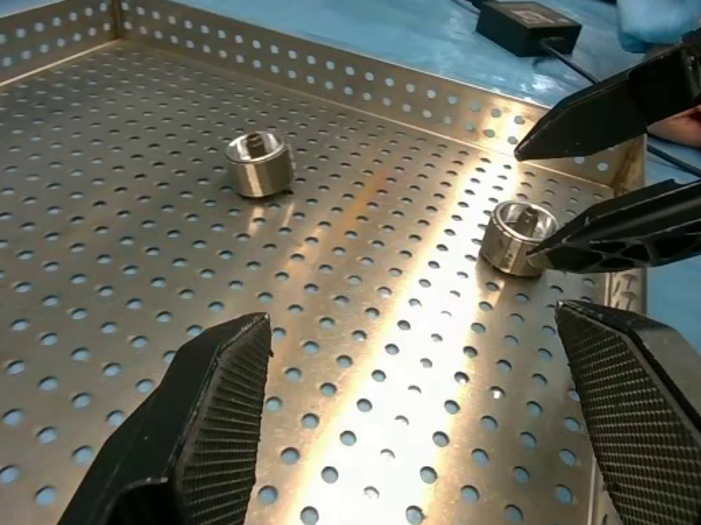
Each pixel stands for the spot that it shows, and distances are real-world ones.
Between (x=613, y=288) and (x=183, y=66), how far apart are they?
0.33 meters

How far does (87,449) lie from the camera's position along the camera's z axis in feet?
0.59

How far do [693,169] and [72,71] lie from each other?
0.44m

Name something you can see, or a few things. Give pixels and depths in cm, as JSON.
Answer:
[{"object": "mid-tray roller", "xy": [259, 164], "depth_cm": 26.9}, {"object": "corner roller", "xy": [521, 236], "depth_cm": 24.3}]

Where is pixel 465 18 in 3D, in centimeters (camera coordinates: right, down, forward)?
(12.3, -26.0, 56.3)

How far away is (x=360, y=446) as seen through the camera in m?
0.19

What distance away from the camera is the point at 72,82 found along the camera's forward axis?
0.36 metres

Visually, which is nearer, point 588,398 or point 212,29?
point 588,398

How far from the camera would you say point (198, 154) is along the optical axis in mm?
314

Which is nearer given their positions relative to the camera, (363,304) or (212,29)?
(363,304)

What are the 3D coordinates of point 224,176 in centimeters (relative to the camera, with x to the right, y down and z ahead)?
(-7.0, -4.8, 30.1)

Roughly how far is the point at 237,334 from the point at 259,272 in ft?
0.52

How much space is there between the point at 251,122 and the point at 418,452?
24.4cm

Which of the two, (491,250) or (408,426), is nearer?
(408,426)

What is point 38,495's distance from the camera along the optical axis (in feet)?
0.55

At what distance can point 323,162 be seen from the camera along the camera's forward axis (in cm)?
32.0

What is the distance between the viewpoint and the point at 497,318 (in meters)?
0.24

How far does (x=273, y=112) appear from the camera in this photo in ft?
1.18
